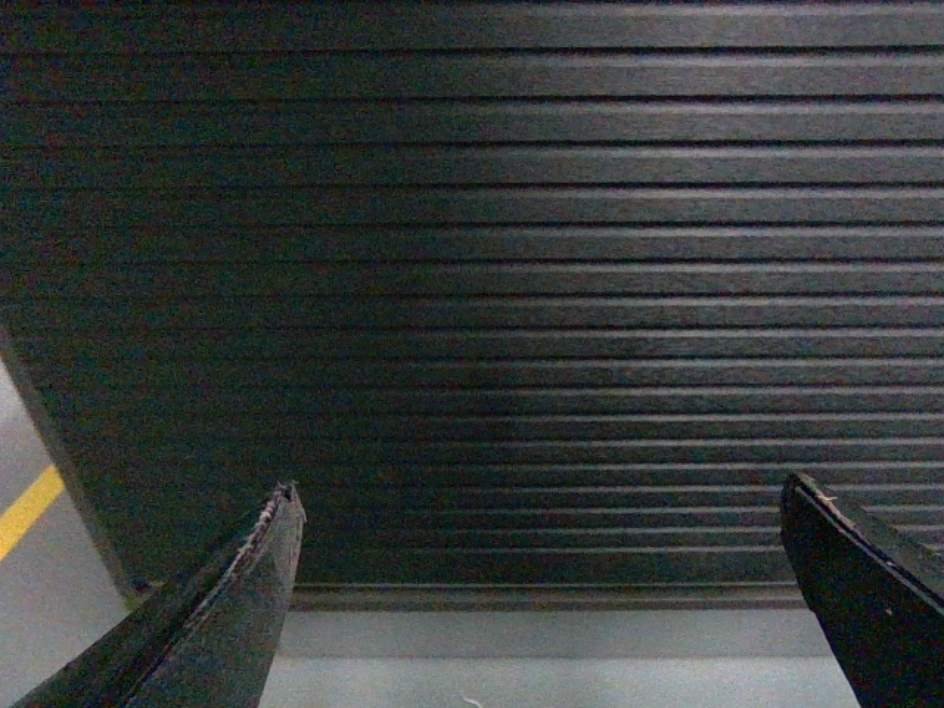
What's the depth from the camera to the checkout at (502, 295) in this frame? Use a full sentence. The checkout at (502, 295) lies at roughly 380 millimetres from the camera.
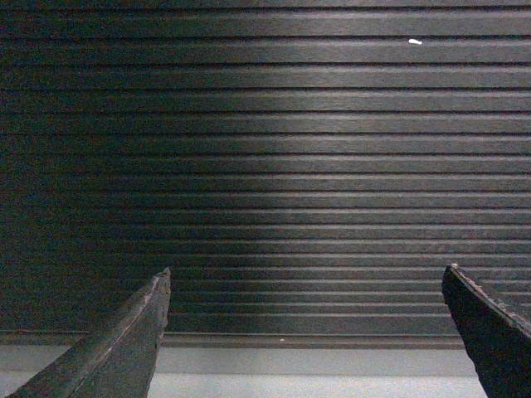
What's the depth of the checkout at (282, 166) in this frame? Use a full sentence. The checkout at (282, 166) lies at roughly 366 millimetres from the camera.
